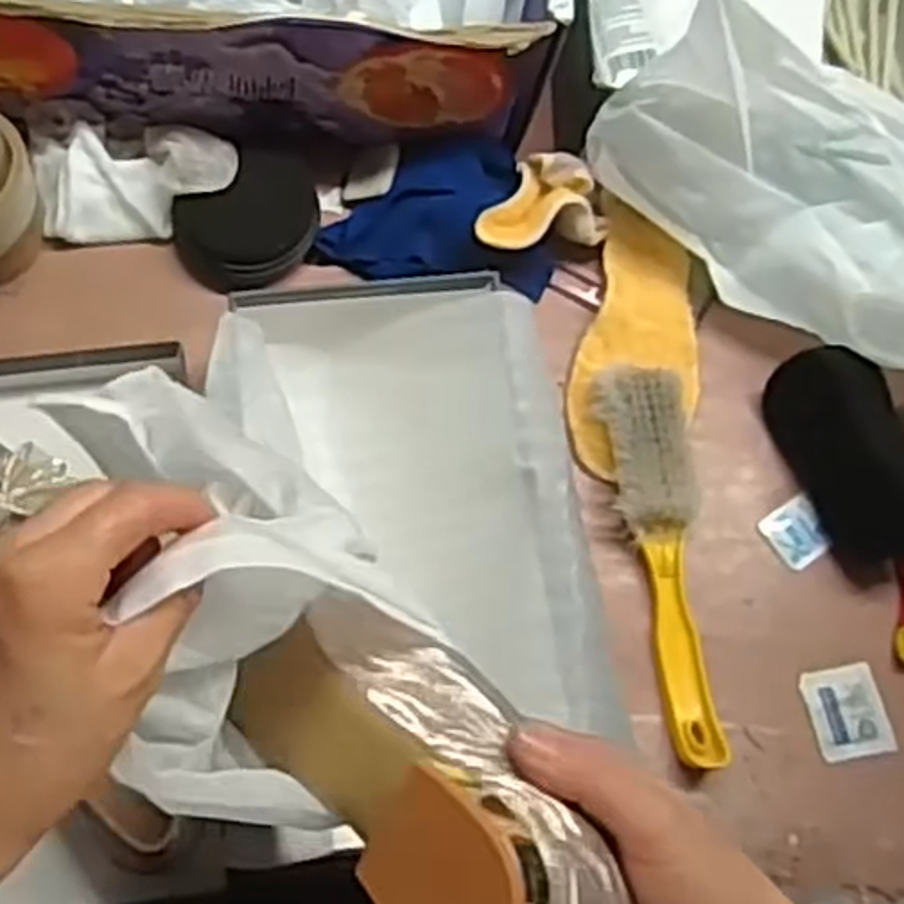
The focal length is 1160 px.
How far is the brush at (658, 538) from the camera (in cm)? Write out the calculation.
Edge pixels: (631, 368), (716, 772)
True size across the line of sight ≈ 23.9 cm
Size in pixels = √((716 − 631)² + (772 − 368)²) = 413 px
Distance = focal length × true size / size in pixels = 1160 × 23.9 / 413 = 67.1 cm
